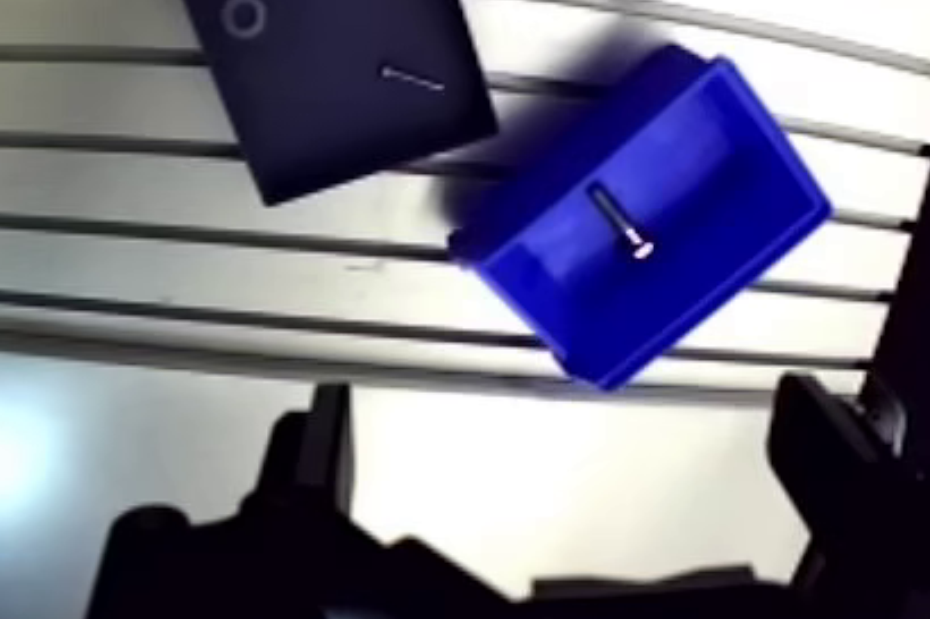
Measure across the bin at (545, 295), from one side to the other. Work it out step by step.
True size ≈ 12.3 cm
Edge pixels: (565, 123), (720, 307)
Size in the image = √((720 − 565)² + (307 − 123)²) = 241 px
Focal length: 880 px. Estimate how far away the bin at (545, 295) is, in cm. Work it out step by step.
Depth = focal length × true size ÷ size in the image = 880 × 12.3 ÷ 241 = 44.9 cm
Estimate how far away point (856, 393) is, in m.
0.535
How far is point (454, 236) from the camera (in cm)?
45.4
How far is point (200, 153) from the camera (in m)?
0.461
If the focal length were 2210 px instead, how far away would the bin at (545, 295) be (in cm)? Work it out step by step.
Depth = focal length × true size ÷ size in the image = 2210 × 12.3 ÷ 241 = 112.8 cm
